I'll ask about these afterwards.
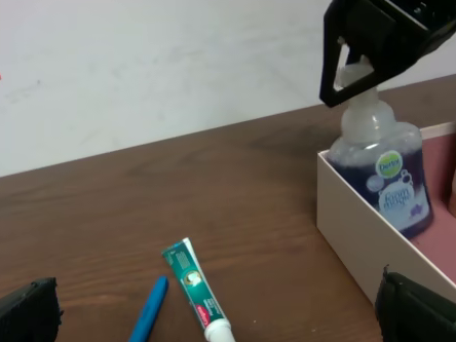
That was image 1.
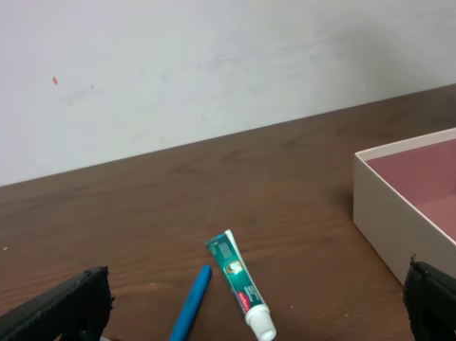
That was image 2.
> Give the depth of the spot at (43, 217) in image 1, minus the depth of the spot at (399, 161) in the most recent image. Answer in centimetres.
14.0 cm
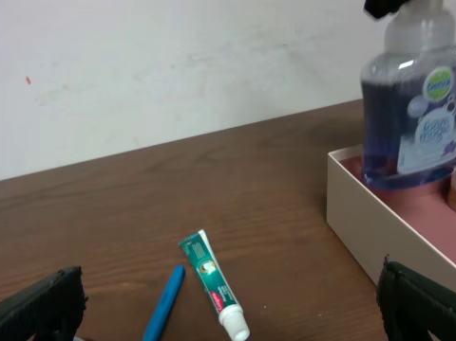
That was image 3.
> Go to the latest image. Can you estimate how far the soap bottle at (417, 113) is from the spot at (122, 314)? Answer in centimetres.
Approx. 30.5 cm
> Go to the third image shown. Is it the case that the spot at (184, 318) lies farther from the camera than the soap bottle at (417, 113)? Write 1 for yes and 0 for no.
1
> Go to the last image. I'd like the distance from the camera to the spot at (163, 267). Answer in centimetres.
Approx. 33.3 cm
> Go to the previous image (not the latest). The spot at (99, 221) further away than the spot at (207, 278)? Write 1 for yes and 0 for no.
1
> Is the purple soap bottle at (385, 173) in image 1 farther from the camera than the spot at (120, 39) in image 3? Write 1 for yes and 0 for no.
0
